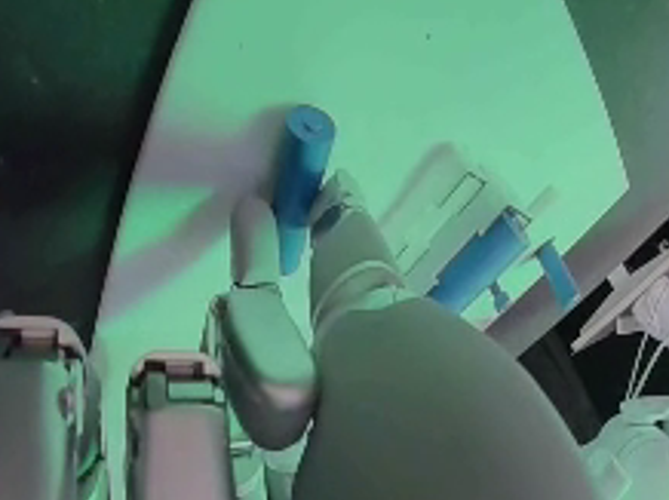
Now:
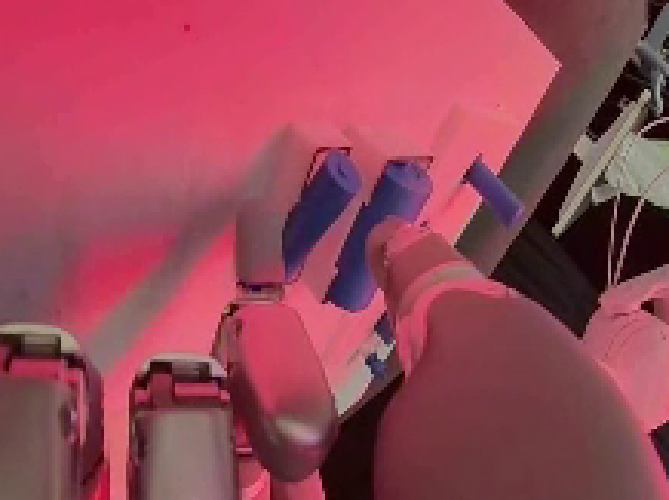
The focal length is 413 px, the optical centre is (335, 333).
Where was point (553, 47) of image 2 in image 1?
[628, 167]
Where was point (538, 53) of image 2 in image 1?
[615, 168]
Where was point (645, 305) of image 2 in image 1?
[659, 423]
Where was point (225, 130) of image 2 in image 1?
[412, 120]
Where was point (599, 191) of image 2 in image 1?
[624, 323]
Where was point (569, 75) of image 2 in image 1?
[633, 198]
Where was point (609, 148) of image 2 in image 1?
[641, 284]
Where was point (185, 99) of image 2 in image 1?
[402, 81]
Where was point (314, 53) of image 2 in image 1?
[484, 94]
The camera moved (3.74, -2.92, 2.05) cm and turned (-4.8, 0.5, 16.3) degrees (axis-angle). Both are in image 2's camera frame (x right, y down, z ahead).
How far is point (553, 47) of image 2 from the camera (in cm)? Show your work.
In image 1: (628, 167)
Lens distortion: too large to triangulate
Depth ≈ 25.4 cm
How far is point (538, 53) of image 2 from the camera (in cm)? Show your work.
In image 1: (615, 168)
Lens distortion: too large to triangulate
Depth ≈ 23.8 cm
